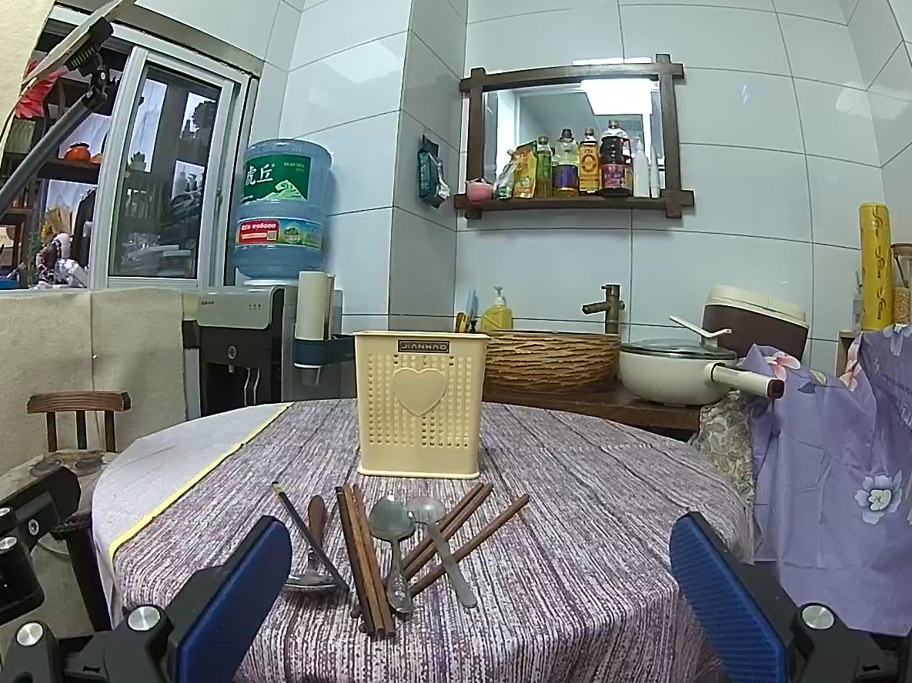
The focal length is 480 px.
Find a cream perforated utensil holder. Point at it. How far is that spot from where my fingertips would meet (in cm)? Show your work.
Where the fingertips would meet: at (484, 513), depth ≈ 12.9 cm
Cream perforated utensil holder: at (421, 384), depth ≈ 48.9 cm
Forward = object depth − fingertip depth = 48.9 − 12.9 = 36.0 cm
Right of the fingertips ≈ -6.2 cm
Down from the fingertips ≈ -3.5 cm
Total distance = √(forward² + right² + down²) = √(36.0² + (-6.2)² + (-3.5)²) = 36.7 cm
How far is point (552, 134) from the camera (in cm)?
141.2
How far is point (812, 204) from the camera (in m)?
1.13
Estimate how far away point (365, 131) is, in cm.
122.0
